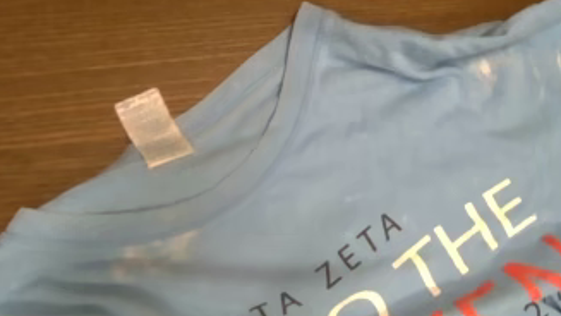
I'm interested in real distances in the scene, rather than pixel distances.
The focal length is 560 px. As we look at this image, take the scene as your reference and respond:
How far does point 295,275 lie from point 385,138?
99 mm

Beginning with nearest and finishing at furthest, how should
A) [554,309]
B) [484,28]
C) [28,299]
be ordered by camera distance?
[28,299]
[554,309]
[484,28]

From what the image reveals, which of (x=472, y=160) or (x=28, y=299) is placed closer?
(x=28, y=299)

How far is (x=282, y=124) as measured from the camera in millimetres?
333

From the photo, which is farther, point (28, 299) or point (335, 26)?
point (335, 26)

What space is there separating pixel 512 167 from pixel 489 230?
0.145 ft

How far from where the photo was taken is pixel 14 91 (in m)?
0.324

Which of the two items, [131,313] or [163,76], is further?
[163,76]

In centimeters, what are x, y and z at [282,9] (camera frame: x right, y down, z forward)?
(0.2, -9.4, 35.4)

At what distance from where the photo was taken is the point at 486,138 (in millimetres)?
349

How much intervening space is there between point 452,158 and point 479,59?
0.070 meters

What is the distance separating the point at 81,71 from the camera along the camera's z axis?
331mm

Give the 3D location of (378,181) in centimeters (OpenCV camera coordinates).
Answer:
(6.0, 1.4, 33.5)

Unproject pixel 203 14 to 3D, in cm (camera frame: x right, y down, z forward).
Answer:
(-4.7, -8.8, 34.7)

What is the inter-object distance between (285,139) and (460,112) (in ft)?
0.377

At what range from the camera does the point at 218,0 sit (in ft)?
1.149

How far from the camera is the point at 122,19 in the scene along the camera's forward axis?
0.341 meters

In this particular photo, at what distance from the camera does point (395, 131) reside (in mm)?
342

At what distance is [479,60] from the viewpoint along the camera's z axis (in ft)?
1.171

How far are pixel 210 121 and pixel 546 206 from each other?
217 millimetres

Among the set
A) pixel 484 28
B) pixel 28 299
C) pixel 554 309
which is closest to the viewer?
pixel 28 299

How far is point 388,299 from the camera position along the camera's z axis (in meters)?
0.322

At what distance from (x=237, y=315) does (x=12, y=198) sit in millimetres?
139
